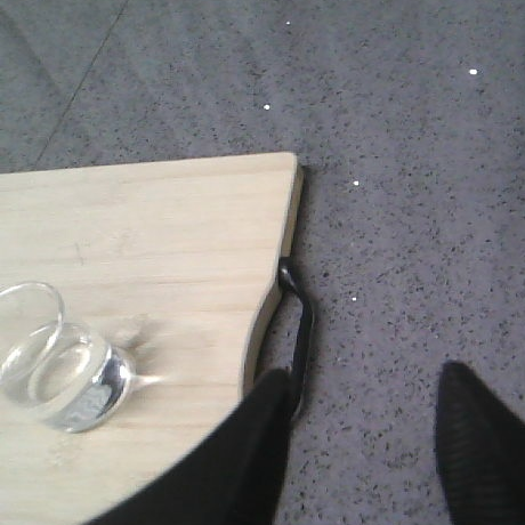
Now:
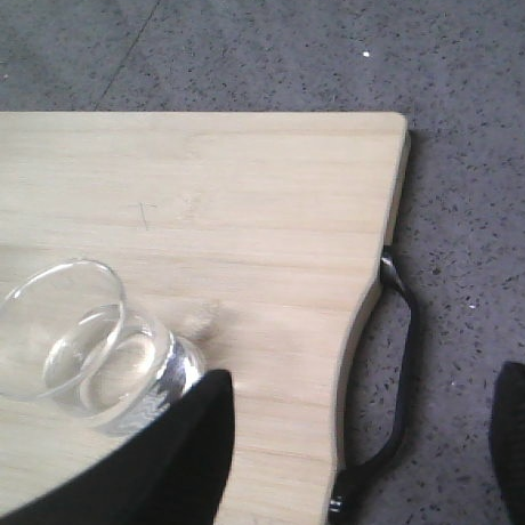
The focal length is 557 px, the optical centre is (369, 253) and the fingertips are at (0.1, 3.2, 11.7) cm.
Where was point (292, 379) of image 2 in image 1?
[207, 368]
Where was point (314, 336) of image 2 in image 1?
[224, 332]
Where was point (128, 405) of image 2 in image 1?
[72, 399]
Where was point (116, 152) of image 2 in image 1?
[54, 203]
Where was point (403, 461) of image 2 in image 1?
[301, 422]
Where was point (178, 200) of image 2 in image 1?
[108, 238]
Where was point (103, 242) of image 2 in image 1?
[45, 278]
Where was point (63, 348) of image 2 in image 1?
[19, 356]
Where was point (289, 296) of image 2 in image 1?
[203, 304]
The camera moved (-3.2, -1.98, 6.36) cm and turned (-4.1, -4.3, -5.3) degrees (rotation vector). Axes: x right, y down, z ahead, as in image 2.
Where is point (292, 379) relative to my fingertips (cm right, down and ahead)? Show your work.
Match in image 1: (207, 368)
Lens distortion: small
Corrected for the turn = (207, 368) rotated by (4.1, 4.3, 5.3) degrees = (245, 312)
Parallax in y = 312 − 379 = -67 px
Pixels from centre = 312 − 253 = 59 px
Depth = (focal length × move down − pixels from centre × move ahead) ÷ parallax = (557 × (-1.98) − 59 × 6.36) ÷ (-67) = (-1102.86 − 375.24) ÷ (-67) = -1478.1 ÷ (-67) = 22.1 cm
Right of the camera = (x − centre x) × depth ÷ focal length = (292 − 369) × 22.1 ÷ 557 = -3.1 cm
Down from the camera = (y − centre y) × depth ÷ focal length = (379 − 253) × 22.1 ÷ 557 = 5.0 cm
Offset = (right, down, depth) − fingertips = (-3.1, 5.0, 22.1) − (0.1, 3.2, 11.7) = (-3.2, 1.8, 10.4) cm
Is that point where the fingertips would close? no
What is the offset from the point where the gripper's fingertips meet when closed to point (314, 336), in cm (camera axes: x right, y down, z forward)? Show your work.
Match in image 1: (224, 332)
Lens distortion: small
Corrected for the turn = (224, 332) rotated by (4.1, 4.3, 5.3) degrees = (264, 279)
Parallax in y = 279 − 336 = -57 px
Pixels from centre = 279 − 253 = 26 px
Depth = (focal length × move down − pixels from centre × move ahead) ÷ parallax = (557 × (-1.98) − 26 × 6.36) ÷ (-57) = (-1102.86 − 165.36) ÷ (-57) = -1268.22 ÷ (-57) = 22.2 cm
Right of the camera = (x − centre x) × depth ÷ focal length = (314 − 369) × 22.2 ÷ 557 = -2.2 cm
Down from the camera = (y − centre y) × depth ÷ focal length = (336 − 253) × 22.2 ÷ 557 = 3.3 cm
Offset = (right, down, depth) − fingertips = (-2.2, 3.3, 22.2) − (0.1, 3.2, 11.7) = (-2.3, 0.1, 10.5) cm
Is that point where the fingertips would close? no
